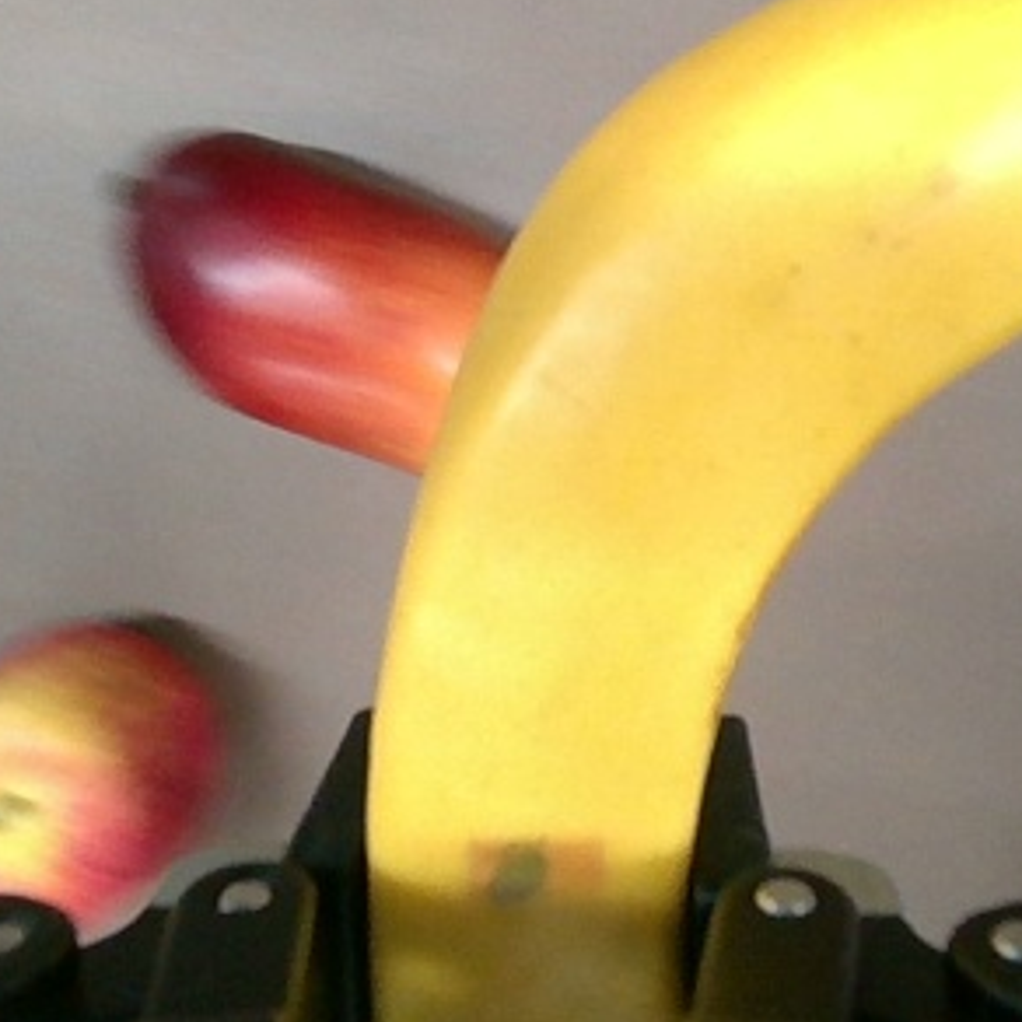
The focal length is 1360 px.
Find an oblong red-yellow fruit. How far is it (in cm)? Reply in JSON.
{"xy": [313, 313], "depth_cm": 30.9}
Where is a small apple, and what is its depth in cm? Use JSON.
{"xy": [47, 768], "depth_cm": 31.2}
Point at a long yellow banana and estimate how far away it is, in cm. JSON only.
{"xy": [726, 379], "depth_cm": 11.7}
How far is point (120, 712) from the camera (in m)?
0.324
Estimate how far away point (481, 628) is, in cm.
12.2
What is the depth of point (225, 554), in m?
0.370
